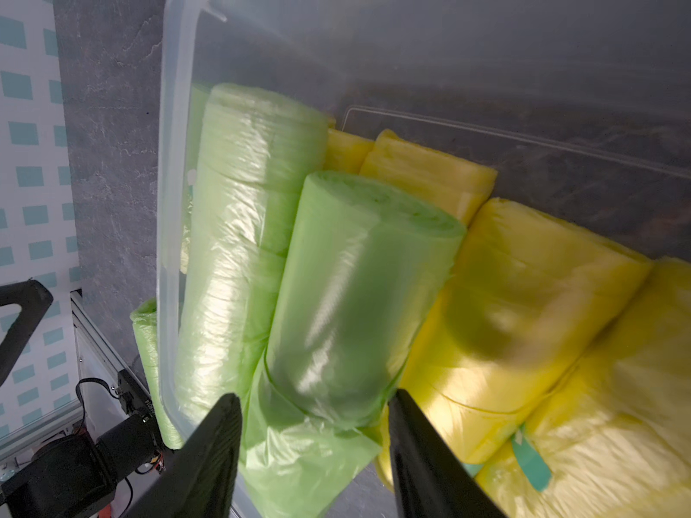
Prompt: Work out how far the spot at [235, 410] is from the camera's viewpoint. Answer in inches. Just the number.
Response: 3.1

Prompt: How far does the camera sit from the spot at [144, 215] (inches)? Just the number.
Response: 12.0

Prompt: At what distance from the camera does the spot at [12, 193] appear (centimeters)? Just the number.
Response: 37.8

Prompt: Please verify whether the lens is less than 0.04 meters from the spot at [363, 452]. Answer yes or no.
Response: No.

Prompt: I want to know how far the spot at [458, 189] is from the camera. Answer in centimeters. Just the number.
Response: 10.9

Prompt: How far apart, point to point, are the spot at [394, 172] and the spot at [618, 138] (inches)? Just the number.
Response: 3.4

